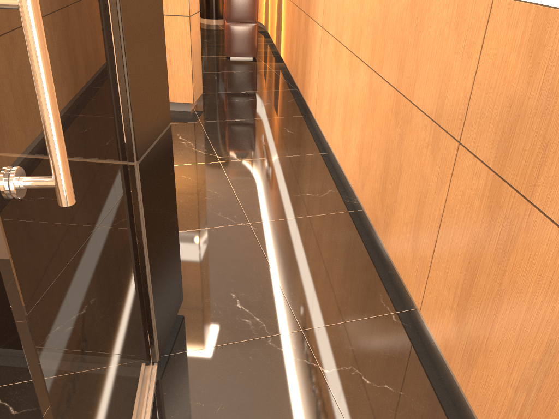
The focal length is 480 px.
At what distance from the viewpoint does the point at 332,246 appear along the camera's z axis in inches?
113

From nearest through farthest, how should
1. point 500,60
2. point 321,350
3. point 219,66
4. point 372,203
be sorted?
point 500,60
point 321,350
point 372,203
point 219,66

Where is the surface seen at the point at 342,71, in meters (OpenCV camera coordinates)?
(0.46, -1.02, 3.59)

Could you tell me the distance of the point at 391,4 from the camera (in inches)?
99.7

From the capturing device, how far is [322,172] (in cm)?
382

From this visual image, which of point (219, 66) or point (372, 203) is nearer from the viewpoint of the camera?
point (372, 203)

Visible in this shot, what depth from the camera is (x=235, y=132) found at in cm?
453

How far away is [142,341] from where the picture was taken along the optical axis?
5.77ft

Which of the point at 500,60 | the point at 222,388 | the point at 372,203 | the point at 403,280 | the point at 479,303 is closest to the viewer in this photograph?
the point at 500,60

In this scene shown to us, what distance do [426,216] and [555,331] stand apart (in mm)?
888

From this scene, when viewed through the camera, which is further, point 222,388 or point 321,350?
point 321,350

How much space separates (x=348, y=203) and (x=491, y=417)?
1.89 m

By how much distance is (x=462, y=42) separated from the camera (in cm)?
180

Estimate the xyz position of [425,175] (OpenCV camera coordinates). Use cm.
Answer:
(65, -15, 215)

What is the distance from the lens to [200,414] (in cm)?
182

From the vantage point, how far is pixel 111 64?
1325mm

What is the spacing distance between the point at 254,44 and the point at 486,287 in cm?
627

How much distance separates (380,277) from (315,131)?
91.1 inches

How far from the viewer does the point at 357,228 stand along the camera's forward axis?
121 inches

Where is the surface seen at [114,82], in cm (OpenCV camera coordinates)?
(-46, -36, 136)

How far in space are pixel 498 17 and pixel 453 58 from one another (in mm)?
312

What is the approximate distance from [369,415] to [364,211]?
1.62 m

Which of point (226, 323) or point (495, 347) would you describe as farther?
point (226, 323)
